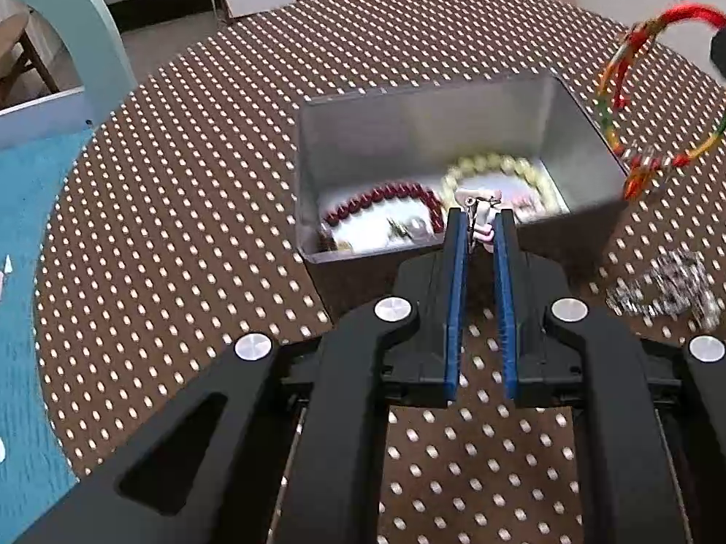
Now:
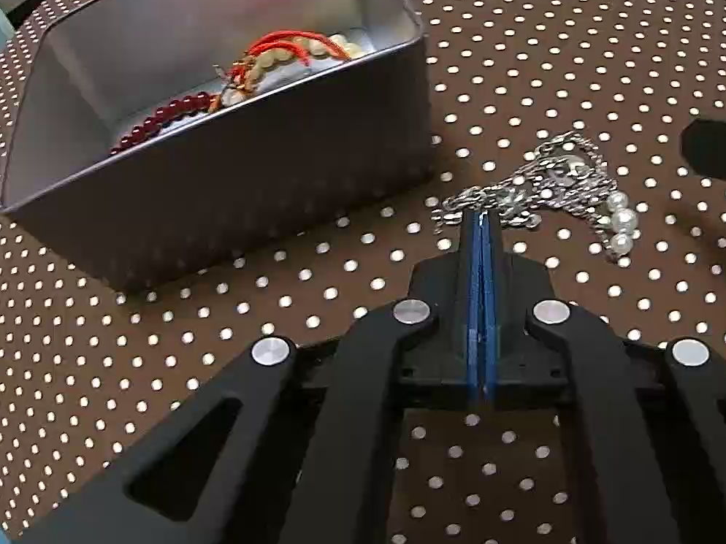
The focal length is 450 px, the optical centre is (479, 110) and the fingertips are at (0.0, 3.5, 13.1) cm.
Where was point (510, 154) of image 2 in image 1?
[642, 260]
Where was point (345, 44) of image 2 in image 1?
[529, 168]
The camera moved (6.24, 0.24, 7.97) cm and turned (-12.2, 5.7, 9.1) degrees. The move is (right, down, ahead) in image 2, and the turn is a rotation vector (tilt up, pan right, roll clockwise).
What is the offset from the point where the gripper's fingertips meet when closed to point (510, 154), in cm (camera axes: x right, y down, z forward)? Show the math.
In image 1: (642, 260)
Lens distortion: too large to triangulate
Estimated depth ~ 16.9 cm
Right of the camera = (x - centre x) * depth / focal length = (510 - 479) * 16.9 / 450 = 1.2 cm
Down from the camera = (y - centre y) * depth / focal length = (154 - 110) * 16.9 / 450 = 1.7 cm
Offset = (right, down, depth) - fingertips = (1.2, 1.7, 16.9) - (0.0, 3.5, 13.1) = (1.2, -1.8, 3.8) cm
Is that point where the fingertips would close? no
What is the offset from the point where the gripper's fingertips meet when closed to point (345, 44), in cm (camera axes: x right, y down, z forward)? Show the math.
In image 1: (529, 168)
Lens distortion: small
With the camera's turn undone = (529, 168) rotated by (12.2, -5.7, -9.1) degrees = (485, 67)
Shift in x = 485 - 345 = 140 px
Pixels from centre = 485 - 479 = 6 px
Depth = (focal length * move right - pixels from centre * move ahead) / shift = (450 * 6.24 - 6 * 7.97) / 140 = (2808 - 47.82) / 140 = 2760.18 / 140 = 19.7 cm
Right of the camera ~ -6.1 cm
Down from the camera ~ -3.0 cm
Offset = (right, down, depth) - fingertips = (-6.1, -3.0, 19.7) - (0.0, 3.5, 13.1) = (-6.1, -6.5, 6.6) cm
Is that point where the fingertips would close? no
